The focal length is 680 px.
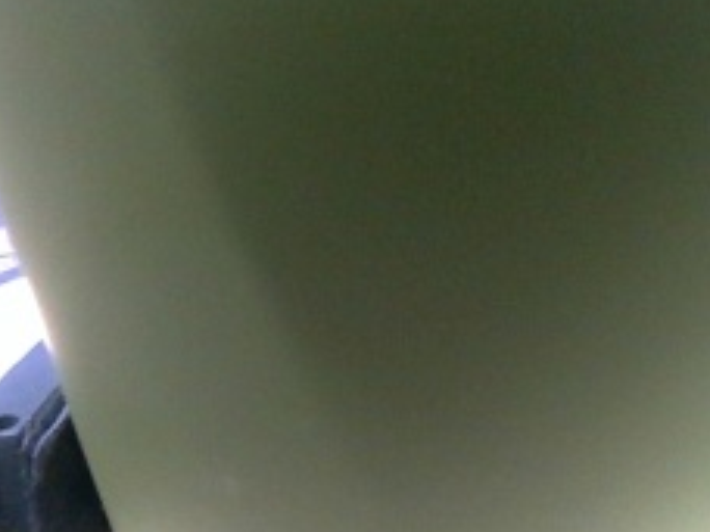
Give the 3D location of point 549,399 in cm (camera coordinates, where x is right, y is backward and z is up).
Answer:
(1.4, -4.9, -1.0)

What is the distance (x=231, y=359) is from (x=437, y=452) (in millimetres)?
17

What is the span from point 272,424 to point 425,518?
0.016 meters

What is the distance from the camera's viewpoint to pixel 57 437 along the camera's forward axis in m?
0.071

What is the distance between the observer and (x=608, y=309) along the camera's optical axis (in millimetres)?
45

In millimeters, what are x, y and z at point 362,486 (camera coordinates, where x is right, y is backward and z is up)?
(1, -54, -18)

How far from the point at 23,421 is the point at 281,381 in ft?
0.117

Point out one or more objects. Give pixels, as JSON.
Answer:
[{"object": "green bottle", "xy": [449, 269]}]

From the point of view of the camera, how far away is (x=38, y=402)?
0.072 meters

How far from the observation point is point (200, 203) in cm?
4.1

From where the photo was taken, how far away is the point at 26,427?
0.068 meters

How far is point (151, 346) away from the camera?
5.0 cm

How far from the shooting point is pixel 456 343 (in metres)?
0.046

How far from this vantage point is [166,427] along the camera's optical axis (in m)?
0.055
